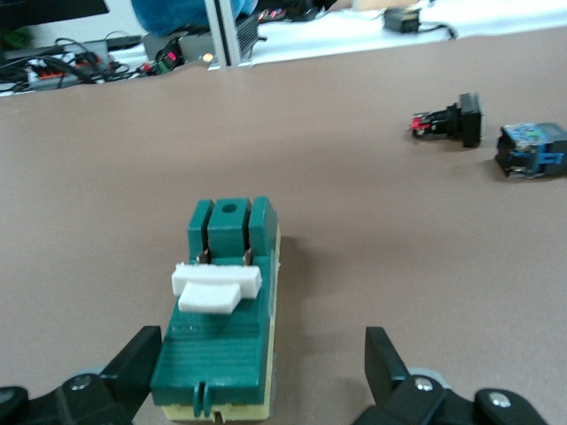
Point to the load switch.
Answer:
[221, 328]
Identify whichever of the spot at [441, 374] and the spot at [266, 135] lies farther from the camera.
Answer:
the spot at [266, 135]
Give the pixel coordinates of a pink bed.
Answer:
pink bed not visible
